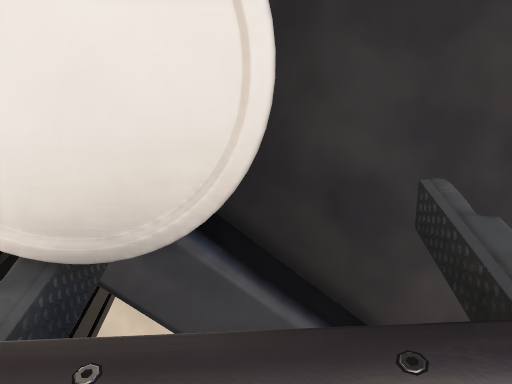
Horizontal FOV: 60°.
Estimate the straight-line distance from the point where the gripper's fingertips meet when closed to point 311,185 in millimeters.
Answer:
45

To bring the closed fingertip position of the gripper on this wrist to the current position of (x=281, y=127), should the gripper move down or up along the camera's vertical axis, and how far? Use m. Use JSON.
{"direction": "up", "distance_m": 0.035}

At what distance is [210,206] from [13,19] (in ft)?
0.186

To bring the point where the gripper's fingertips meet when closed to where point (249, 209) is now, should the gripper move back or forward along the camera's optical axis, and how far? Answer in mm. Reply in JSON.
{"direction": "forward", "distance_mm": 43}

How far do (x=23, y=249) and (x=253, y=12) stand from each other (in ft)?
0.264

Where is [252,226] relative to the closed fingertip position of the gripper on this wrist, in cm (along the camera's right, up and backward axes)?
(-0.4, -0.9, -4.7)

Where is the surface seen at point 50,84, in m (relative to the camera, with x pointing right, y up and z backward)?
(-0.044, 0.023, -0.096)

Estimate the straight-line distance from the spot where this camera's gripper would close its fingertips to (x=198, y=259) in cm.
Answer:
3.5

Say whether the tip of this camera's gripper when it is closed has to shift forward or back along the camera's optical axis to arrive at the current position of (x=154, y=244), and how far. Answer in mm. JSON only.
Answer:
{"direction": "back", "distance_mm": 53}

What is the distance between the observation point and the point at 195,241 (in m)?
0.177

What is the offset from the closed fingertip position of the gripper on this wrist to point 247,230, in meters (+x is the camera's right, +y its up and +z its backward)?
(-0.007, -0.011, -0.048)

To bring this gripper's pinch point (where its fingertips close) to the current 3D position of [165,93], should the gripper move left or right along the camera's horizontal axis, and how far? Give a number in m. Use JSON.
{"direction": "left", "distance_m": 0.022}

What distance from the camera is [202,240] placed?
0.178m

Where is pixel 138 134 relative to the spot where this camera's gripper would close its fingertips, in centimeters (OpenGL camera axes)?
(-2.9, 2.1, 6.4)

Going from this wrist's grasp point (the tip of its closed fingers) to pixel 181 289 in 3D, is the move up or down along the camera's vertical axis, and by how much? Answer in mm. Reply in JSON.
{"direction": "down", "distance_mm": 33}

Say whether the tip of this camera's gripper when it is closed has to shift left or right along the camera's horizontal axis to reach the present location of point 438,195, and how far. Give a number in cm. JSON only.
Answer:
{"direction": "right", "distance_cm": 5.7}

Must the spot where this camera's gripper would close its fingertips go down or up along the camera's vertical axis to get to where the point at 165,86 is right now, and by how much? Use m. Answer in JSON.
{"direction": "up", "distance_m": 0.030}

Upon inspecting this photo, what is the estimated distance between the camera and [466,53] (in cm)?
17.5

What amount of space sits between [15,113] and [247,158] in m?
0.053

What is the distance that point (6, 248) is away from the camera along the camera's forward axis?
0.112 m
